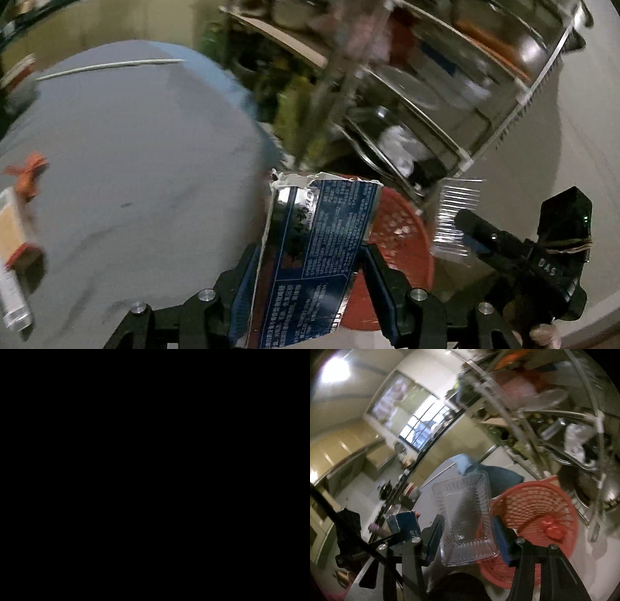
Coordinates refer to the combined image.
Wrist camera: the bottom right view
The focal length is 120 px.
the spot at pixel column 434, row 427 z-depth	5.3 feet
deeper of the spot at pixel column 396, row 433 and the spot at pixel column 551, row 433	The spot at pixel column 396, row 433
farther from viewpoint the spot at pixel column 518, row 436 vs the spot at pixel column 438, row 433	The spot at pixel column 438, row 433
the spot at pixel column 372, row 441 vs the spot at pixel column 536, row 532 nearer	The spot at pixel column 536, row 532
